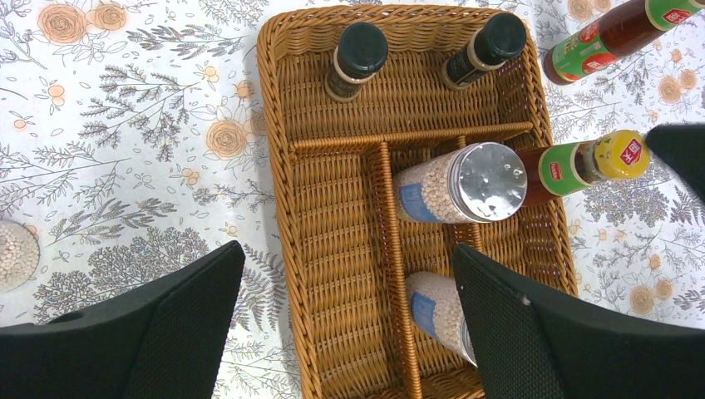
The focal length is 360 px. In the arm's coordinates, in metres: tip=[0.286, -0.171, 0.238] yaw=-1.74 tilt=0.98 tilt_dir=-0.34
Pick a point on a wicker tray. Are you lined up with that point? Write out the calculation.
Wicker tray: pixel (341, 145)
Spot straight below the gripper: (303, 241)
Gap right in the picture: about 0.033 m
Gap up in the picture: about 0.088 m
Picture right, in the arm's axes = (cos(yaw), sin(yaw)) = (cos(-1.74), sin(-1.74)) = (-0.168, -0.986)
Picture up, in the arm's axes = (-sin(yaw), cos(yaw)) = (0.986, -0.168)
Move = gap right * picture right + gap up * picture up = 0.033 * (-0.168, -0.986) + 0.088 * (0.986, -0.168) = (0.081, -0.047) m
Target = tip + move = (0.286, -0.171) + (0.081, -0.047) = (0.367, -0.218) m
Distance to move = sqrt(0.081^2 + (-0.047)^2) = 0.094 m
Lined up (within 0.02 m)? 0.094 >= 0.02, so no
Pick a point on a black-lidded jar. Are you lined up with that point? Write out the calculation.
Black-lidded jar: pixel (361, 50)
Spot straight below the gripper: (303, 241)
Gap right in the picture: about 0.037 m
Gap up in the picture: about 0.151 m
Picture right, in the arm's axes = (cos(yaw), sin(yaw)) = (cos(-1.74), sin(-1.74)) = (-0.168, -0.986)
Picture up, in the arm's axes = (-sin(yaw), cos(yaw)) = (0.986, -0.168)
Move = gap right * picture right + gap up * picture up = 0.037 * (-0.168, -0.986) + 0.151 * (0.986, -0.168) = (0.143, -0.062) m
Target = tip + move = (0.286, -0.171) + (0.143, -0.062) = (0.429, -0.233) m
Distance to move = sqrt(0.143^2 + (-0.062)^2) = 0.156 m
Lined up (within 0.02 m)? 0.156 >= 0.02, so no
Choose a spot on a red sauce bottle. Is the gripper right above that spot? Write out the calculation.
Red sauce bottle: pixel (639, 20)
Spot straight below the gripper: (303, 241)
Gap right in the picture: about 0.317 m
Gap up in the picture: about 0.216 m
Picture right, in the arm's axes = (cos(yaw), sin(yaw)) = (cos(-1.74), sin(-1.74)) = (-0.168, -0.986)
Picture up, in the arm's axes = (-sin(yaw), cos(yaw)) = (0.986, -0.168)
Move = gap right * picture right + gap up * picture up = 0.317 * (-0.168, -0.986) + 0.216 * (0.986, -0.168) = (0.160, -0.349) m
Target = tip + move = (0.286, -0.171) + (0.160, -0.349) = (0.446, -0.520) m
Distance to move = sqrt(0.160^2 + (-0.349)^2) = 0.384 m
Lined up (within 0.02 m)? 0.384 >= 0.02, so no
